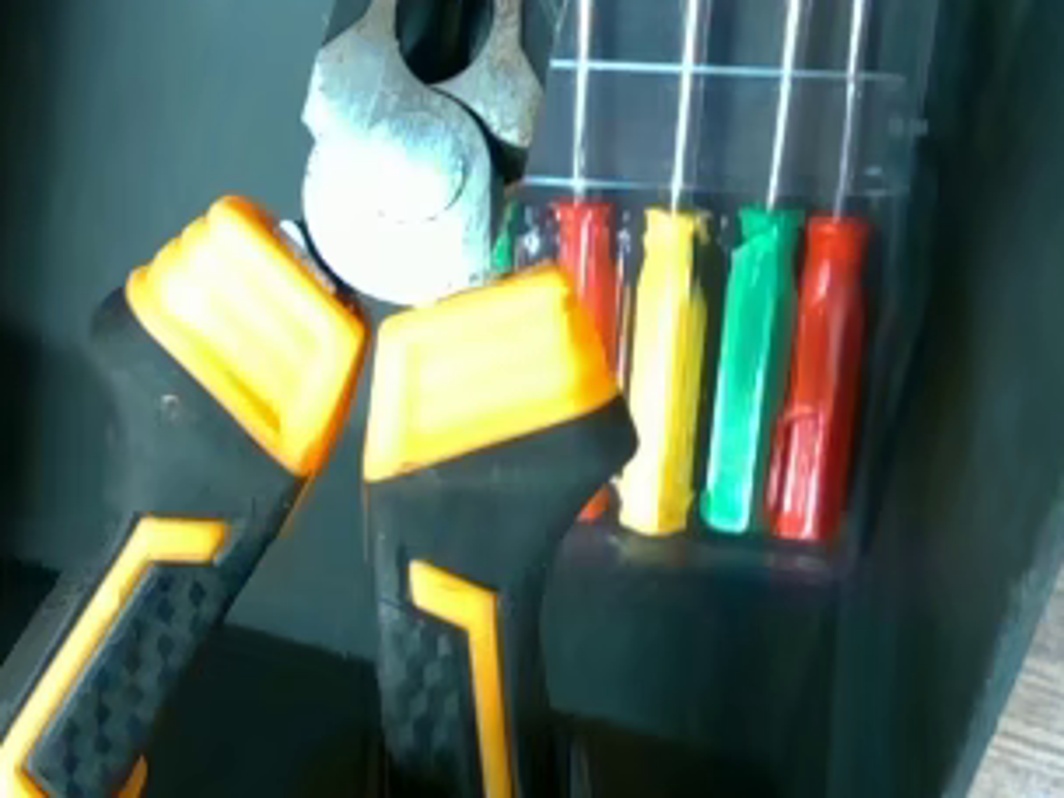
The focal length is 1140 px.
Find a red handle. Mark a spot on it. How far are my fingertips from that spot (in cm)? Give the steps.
Where the fingertips would meet: pixel (477, 769), depth ≈ 9.5 cm
Red handle: pixel (813, 449), depth ≈ 18.8 cm
Ahead = object depth − fingertip depth = 18.8 − 9.5 = 9.3 cm
Right of the fingertips ≈ 5.6 cm
Down from the fingertips ≈ -1.9 cm
Total distance = √(ahead² + right² + down²) = √(9.3² + 5.6² + (-1.9)²) = 11.0 cm
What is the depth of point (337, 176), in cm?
8.6
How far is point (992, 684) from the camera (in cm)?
12.2
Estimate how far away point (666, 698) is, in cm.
21.3
